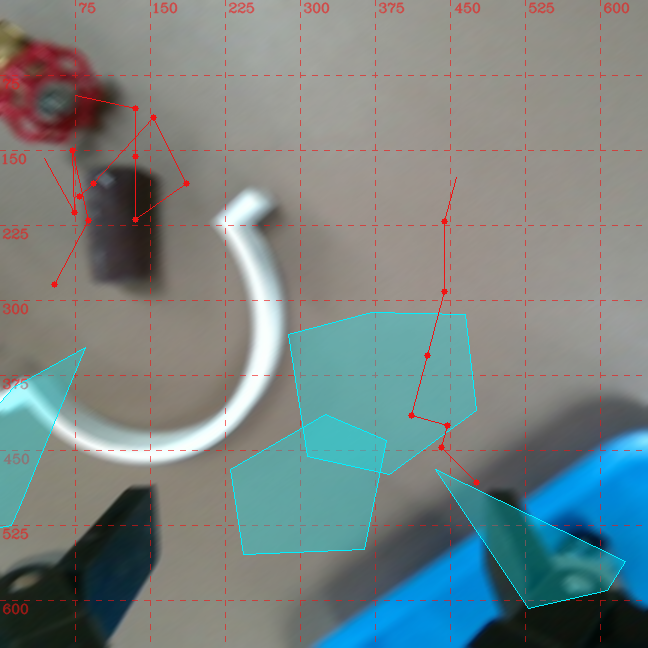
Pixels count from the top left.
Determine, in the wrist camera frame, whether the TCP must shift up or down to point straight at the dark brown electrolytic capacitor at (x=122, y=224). Up
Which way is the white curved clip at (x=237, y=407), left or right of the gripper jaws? Left
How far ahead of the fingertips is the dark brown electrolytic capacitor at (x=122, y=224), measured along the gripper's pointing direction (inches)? ~5.4in
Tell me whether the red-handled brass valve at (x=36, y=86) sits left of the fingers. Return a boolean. True
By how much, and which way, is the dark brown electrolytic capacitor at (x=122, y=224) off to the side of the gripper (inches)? 4.4in left
